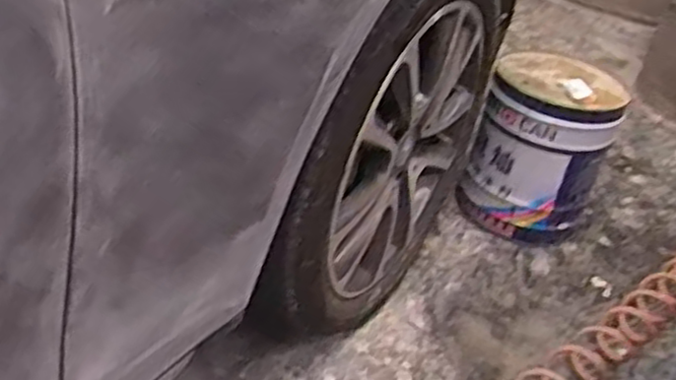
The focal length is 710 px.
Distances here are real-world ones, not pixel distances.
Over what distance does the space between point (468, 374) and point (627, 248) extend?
50.3 centimetres

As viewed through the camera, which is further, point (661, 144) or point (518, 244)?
point (661, 144)

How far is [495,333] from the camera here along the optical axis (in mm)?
1295

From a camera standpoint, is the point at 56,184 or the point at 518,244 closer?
the point at 56,184

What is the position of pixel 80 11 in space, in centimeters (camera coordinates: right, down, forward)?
(-14.8, -10.3, 40.9)

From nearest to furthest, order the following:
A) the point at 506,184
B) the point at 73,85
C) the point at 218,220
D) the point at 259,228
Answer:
the point at 73,85 → the point at 218,220 → the point at 259,228 → the point at 506,184

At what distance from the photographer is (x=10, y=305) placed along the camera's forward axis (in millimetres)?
467

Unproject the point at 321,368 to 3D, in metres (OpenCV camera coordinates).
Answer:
(-0.026, 0.285, 1.134)

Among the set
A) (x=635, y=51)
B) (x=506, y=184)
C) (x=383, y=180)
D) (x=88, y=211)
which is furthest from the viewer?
(x=635, y=51)

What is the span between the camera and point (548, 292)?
4.359 ft

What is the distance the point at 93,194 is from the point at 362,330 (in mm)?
794

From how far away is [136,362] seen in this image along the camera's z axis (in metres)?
0.653

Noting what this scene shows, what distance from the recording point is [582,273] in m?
1.365

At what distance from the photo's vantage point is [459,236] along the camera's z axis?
1438 mm

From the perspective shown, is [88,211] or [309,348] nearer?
[88,211]

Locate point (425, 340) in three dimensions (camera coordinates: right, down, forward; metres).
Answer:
(0.149, 0.256, 1.210)

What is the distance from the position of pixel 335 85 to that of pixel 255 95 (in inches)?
5.52

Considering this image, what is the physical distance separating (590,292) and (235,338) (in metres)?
0.666

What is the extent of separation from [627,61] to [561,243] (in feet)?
3.431

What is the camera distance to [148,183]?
531mm

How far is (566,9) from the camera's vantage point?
2554 mm

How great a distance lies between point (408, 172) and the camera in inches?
44.92

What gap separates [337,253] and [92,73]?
24.20 inches
